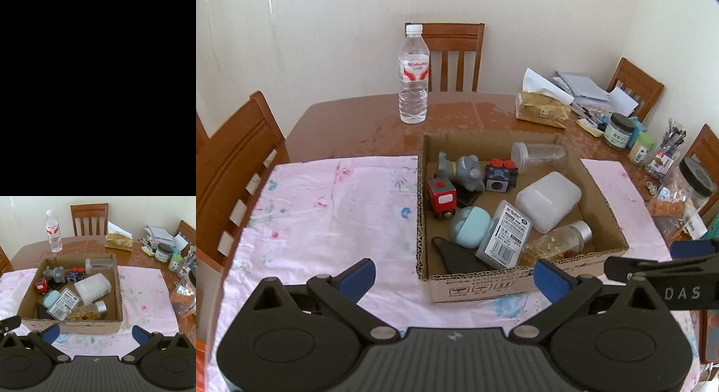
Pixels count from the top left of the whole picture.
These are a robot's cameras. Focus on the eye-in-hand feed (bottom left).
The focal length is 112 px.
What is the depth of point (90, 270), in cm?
34.9
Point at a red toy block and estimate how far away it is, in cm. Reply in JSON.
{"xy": [40, 285], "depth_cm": 29.0}
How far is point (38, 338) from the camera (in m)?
0.074
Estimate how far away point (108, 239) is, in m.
0.466
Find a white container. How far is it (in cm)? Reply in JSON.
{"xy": [92, 288], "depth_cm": 28.2}
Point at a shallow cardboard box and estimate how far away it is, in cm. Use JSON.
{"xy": [76, 327], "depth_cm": 23.4}
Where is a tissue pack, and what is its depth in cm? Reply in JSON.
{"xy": [119, 241], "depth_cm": 45.7}
